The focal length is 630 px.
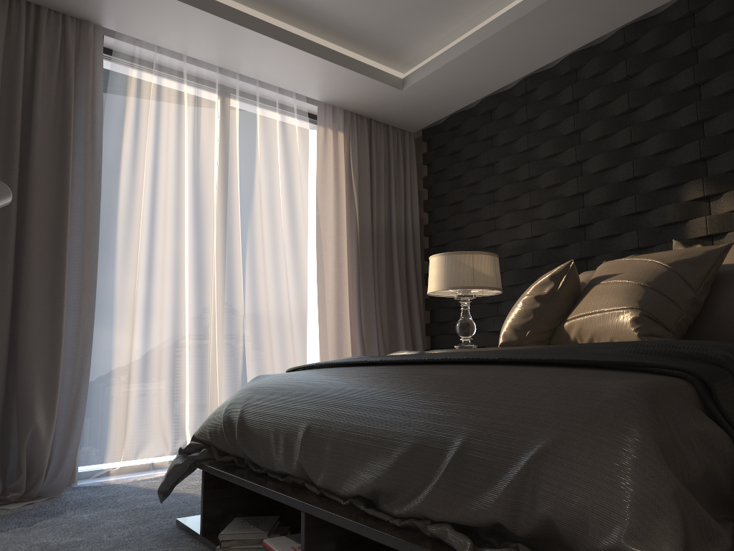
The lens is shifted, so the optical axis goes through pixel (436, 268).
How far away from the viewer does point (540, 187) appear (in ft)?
13.5

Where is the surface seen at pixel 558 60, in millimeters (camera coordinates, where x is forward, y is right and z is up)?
(4159, 804, 1375)

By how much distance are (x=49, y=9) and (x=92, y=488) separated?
8.29 ft

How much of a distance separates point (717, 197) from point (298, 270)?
2.68 meters

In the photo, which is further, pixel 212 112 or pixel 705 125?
pixel 212 112

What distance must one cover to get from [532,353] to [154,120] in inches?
125

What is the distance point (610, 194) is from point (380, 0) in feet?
5.71

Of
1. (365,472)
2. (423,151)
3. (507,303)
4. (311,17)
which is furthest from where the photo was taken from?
(423,151)

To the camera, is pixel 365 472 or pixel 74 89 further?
pixel 74 89

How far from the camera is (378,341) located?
4.67 meters

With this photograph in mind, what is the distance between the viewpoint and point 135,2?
3.32 meters

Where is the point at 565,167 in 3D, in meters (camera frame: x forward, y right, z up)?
(3.94, 0.81, 0.64)

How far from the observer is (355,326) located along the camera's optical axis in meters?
4.51

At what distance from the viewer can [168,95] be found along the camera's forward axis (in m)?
3.81

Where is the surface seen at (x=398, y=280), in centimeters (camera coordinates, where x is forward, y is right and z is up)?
(485, -29, -8)

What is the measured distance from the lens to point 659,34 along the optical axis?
11.3 ft

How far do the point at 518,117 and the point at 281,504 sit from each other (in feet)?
9.78

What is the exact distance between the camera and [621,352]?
1.37 m

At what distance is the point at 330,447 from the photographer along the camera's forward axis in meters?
1.56

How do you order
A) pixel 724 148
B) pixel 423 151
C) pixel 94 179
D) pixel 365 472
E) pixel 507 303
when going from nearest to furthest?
pixel 365 472
pixel 724 148
pixel 94 179
pixel 507 303
pixel 423 151

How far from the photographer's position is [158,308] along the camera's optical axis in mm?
3611

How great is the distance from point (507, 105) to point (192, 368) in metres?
2.69
